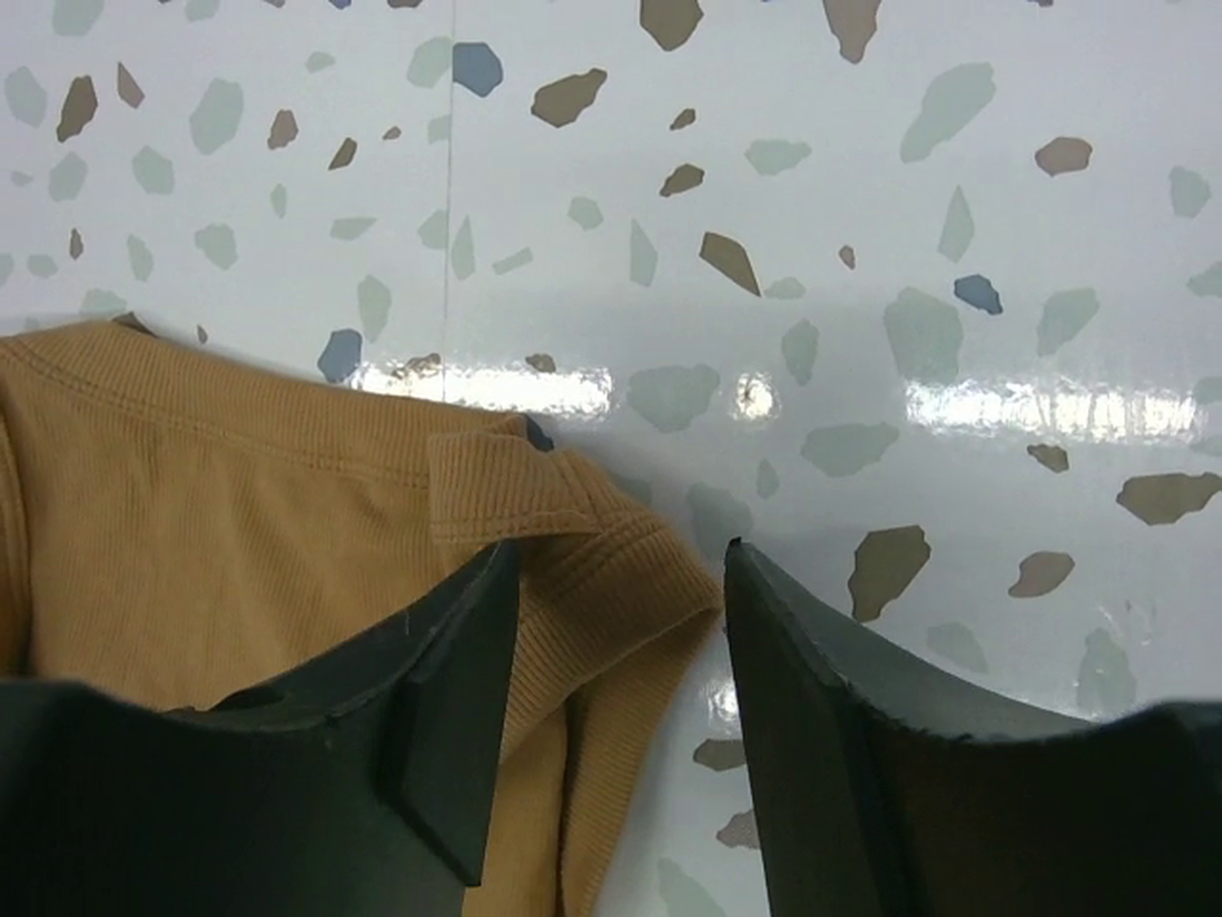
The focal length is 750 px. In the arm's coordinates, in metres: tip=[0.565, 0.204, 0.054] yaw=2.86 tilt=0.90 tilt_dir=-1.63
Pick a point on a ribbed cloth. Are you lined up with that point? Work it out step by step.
Ribbed cloth: at (214, 516)
Spot straight below the gripper: (635, 553)
Offset right in the picture ≈ -0.127 m
Offset up in the picture ≈ 0.004 m
Picture right, in the arm's axes = (cos(yaw), sin(yaw)) = (cos(2.86), sin(2.86)) = (-0.961, 0.278)
Picture up, in the arm's axes = (-sin(yaw), cos(yaw)) = (-0.278, -0.961)
Move = offset right × picture right + offset up × picture up = -0.127 × (-0.961, 0.278) + 0.004 × (-0.278, -0.961) = (0.121, -0.039) m
New position = tip + move = (0.565, 0.204) + (0.121, -0.039) = (0.686, 0.165) m
Distance to move = √(0.121² + (-0.039)²) = 0.127 m
Lined up (within 0.02 m)? 0.127 ≥ 0.02, so no
